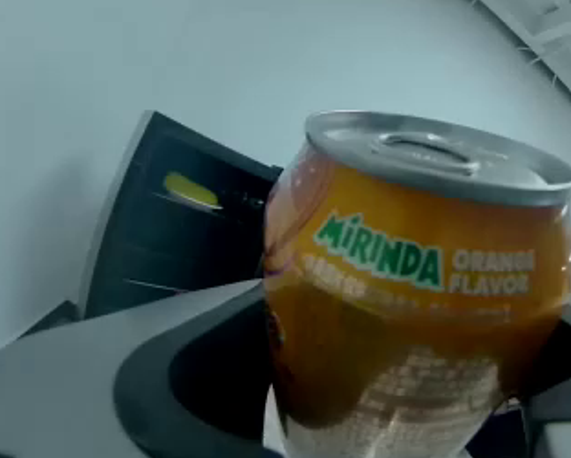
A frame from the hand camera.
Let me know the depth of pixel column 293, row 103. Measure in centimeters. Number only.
130.4
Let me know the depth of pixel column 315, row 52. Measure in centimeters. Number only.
124.6
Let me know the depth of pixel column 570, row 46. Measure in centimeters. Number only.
104.2
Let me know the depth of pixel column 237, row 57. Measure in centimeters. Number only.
123.0
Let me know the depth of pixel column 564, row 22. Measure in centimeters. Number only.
84.0
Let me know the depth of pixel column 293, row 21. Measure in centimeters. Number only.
119.6
